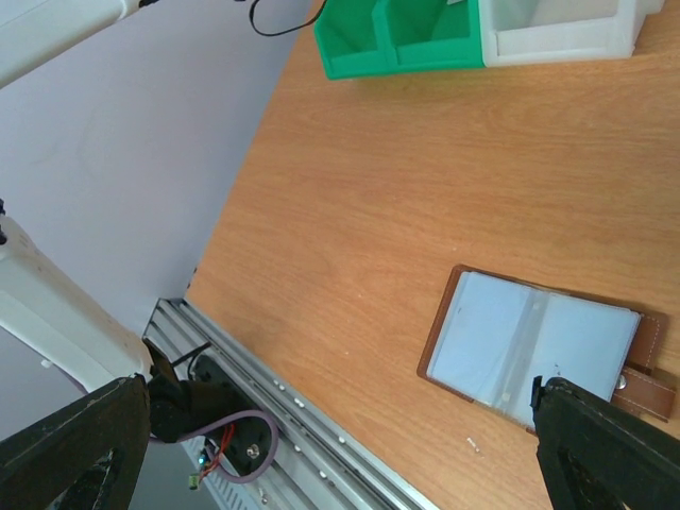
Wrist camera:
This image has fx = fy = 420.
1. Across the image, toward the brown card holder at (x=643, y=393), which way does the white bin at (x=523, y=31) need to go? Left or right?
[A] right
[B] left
[A]
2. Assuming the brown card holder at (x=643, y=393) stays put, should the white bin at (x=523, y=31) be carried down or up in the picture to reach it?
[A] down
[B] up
[A]
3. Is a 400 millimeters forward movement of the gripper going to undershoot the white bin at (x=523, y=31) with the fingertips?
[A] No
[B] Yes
[A]
